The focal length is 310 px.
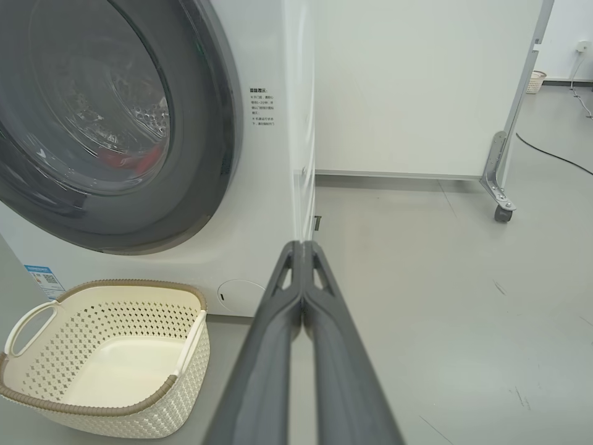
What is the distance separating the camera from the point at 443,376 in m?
0.54

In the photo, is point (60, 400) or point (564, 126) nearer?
point (60, 400)

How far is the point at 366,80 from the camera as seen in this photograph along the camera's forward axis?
91.0 cm

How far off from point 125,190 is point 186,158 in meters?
0.15

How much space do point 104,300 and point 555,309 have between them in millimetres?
949

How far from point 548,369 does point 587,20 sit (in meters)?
2.93

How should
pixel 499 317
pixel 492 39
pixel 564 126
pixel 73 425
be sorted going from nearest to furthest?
pixel 73 425 → pixel 499 317 → pixel 492 39 → pixel 564 126

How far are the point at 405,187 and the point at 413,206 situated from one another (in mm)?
131

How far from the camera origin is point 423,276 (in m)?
0.76

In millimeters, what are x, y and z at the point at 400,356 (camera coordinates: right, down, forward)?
(200, 257, 573)

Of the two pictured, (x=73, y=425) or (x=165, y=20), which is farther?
(x=73, y=425)

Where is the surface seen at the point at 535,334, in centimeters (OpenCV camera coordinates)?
(48.9, 22.7, 60.4)

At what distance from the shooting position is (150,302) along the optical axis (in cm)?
56.4

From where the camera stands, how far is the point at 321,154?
1056 millimetres

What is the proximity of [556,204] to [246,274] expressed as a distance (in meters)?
1.08

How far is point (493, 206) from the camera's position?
1.02 meters

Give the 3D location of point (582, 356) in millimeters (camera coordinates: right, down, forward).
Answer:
(550, 257, 557)

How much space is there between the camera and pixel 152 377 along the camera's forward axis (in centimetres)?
53.5

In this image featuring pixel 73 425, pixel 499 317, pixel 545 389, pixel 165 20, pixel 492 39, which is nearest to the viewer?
pixel 165 20

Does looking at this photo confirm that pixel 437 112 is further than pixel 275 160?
Yes

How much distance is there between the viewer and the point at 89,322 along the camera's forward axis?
560mm

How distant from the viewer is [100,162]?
0.53 metres

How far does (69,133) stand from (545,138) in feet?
6.25
